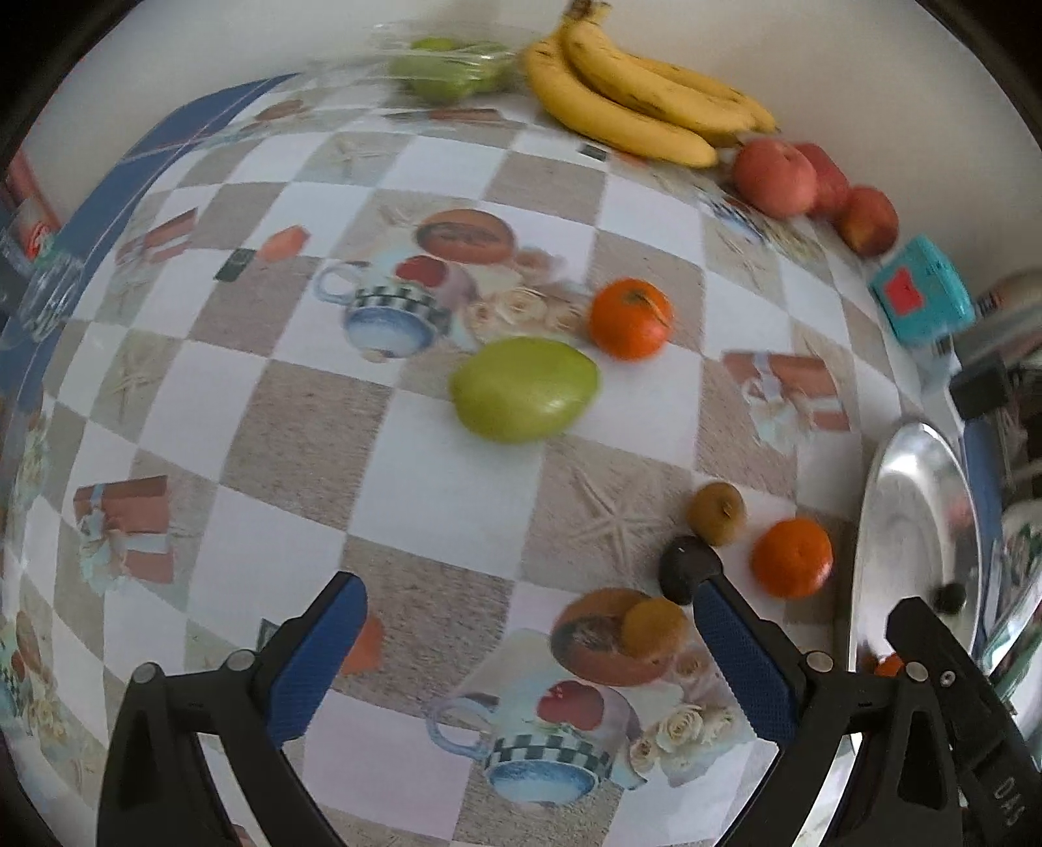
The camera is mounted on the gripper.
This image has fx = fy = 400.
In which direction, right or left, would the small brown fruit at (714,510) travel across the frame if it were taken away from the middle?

right

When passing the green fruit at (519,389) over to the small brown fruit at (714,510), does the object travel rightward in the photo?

yes

